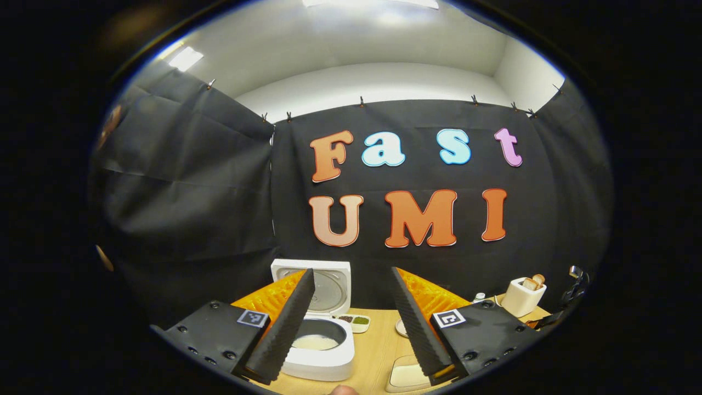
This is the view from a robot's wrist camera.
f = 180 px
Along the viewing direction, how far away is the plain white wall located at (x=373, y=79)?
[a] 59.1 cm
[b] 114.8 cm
[b]

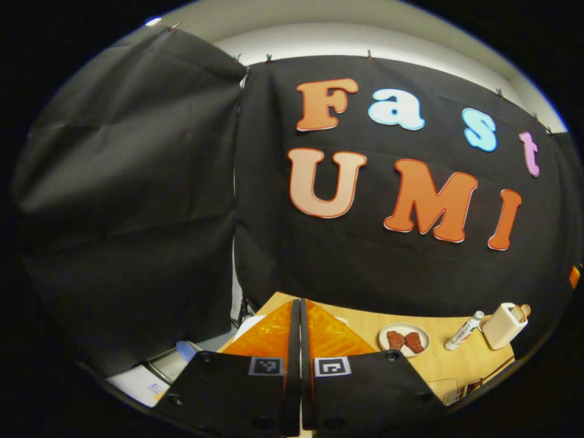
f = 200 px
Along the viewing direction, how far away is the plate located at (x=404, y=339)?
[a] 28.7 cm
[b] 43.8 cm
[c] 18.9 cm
[b]

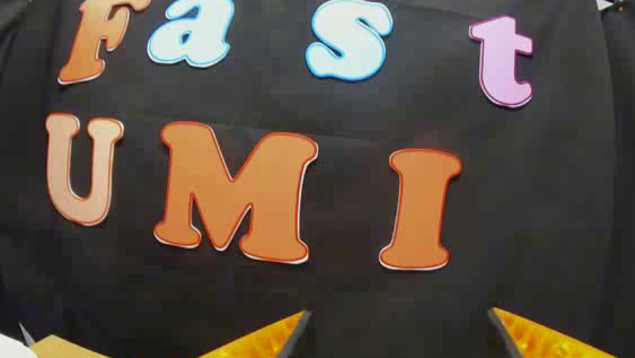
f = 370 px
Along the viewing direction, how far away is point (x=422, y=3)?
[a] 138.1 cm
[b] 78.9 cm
[b]

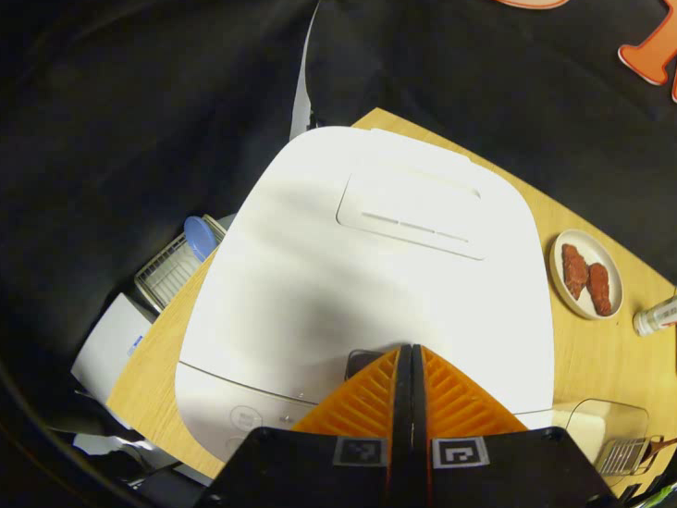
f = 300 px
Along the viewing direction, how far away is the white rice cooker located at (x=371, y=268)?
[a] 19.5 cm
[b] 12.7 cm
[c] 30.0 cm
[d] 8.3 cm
[a]

